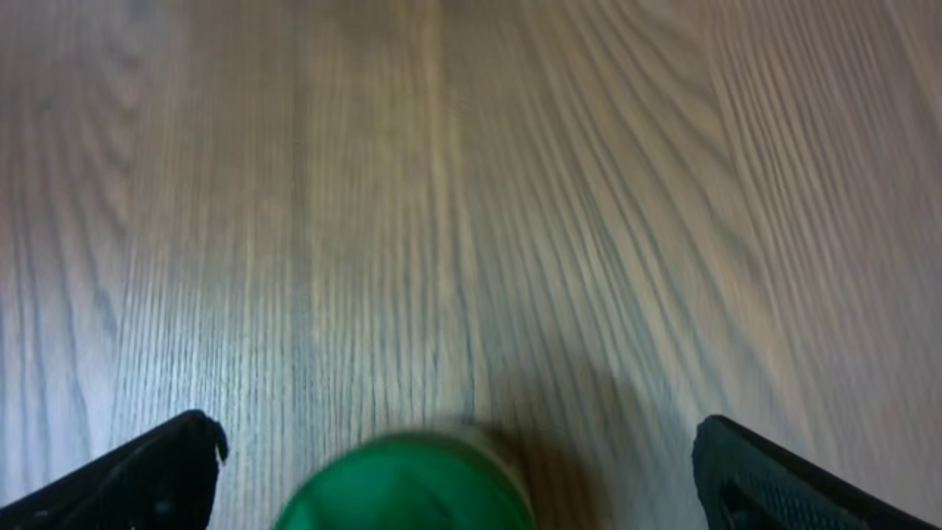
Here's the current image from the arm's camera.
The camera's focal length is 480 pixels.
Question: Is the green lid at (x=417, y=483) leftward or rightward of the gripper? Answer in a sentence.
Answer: To line up with the green lid at (x=417, y=483), the gripper must shift left.

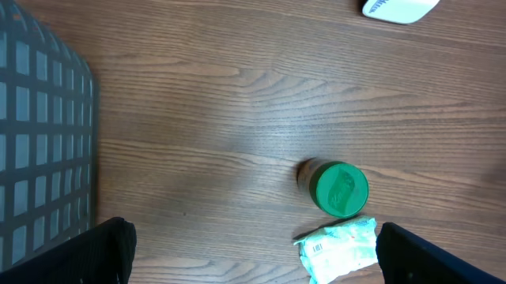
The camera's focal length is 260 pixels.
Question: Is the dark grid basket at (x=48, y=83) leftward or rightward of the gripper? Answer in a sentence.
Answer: To line up with the dark grid basket at (x=48, y=83), the gripper must shift left.

